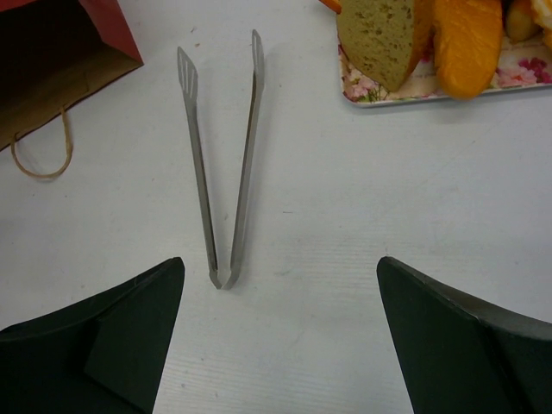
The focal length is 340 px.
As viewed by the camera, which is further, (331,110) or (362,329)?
(331,110)

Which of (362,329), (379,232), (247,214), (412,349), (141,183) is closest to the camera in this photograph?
(412,349)

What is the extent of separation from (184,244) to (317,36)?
0.895 ft

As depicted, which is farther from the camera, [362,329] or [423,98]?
[423,98]

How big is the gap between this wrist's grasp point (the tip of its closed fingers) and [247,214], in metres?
0.189

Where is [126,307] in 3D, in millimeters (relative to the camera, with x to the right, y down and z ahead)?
(-44, 27, 94)

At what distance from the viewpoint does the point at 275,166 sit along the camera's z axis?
34.4 centimetres

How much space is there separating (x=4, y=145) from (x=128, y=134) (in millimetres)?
182

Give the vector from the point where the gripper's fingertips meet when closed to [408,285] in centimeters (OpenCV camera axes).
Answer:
(4.5, 0.7, -3.3)

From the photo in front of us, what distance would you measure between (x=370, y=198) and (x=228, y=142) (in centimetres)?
16.2

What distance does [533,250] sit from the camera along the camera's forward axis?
0.270 m

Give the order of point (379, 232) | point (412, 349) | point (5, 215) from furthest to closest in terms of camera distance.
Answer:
point (5, 215) → point (379, 232) → point (412, 349)

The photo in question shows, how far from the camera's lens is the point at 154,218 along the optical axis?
35.7 cm

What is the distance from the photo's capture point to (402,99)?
12.63 inches

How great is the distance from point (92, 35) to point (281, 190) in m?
0.371

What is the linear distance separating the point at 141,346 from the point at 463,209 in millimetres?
277

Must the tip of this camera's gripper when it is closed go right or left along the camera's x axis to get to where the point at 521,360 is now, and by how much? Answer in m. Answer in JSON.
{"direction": "right", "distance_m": 0.045}

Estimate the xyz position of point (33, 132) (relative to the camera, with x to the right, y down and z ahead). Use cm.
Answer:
(-32.6, -10.4, 43.7)

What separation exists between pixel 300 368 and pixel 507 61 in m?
0.340

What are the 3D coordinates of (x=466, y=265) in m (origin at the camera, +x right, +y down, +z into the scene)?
(0.151, 0.043, 0.277)

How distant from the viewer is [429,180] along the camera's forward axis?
305 millimetres

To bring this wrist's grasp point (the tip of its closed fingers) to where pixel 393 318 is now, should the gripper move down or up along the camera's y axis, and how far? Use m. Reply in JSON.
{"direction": "down", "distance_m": 0.024}

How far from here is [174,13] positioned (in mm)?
446

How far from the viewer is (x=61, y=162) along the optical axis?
410mm

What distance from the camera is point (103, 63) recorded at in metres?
0.445

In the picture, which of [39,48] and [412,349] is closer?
[412,349]

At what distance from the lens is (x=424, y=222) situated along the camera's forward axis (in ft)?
0.968
